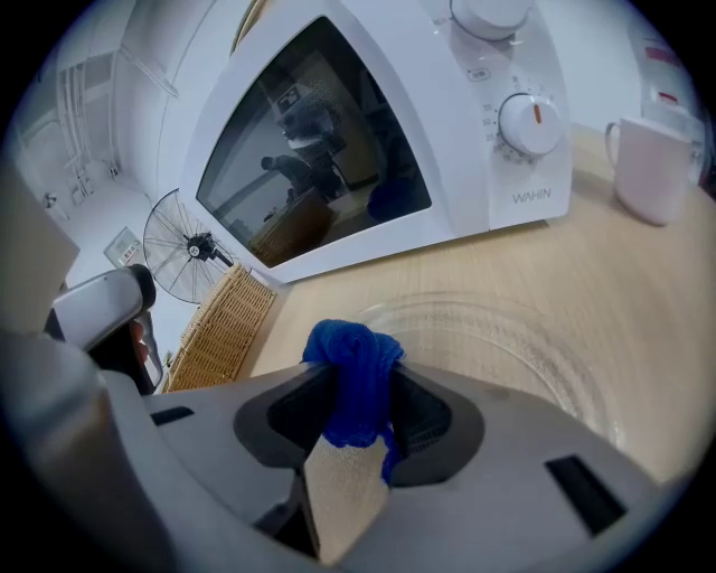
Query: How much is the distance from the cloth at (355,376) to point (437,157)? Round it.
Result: 16 cm
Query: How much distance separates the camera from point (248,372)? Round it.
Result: 22 cm
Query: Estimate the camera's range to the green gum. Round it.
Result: The camera can't see the green gum from here.
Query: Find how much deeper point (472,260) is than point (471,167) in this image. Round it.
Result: 5 cm
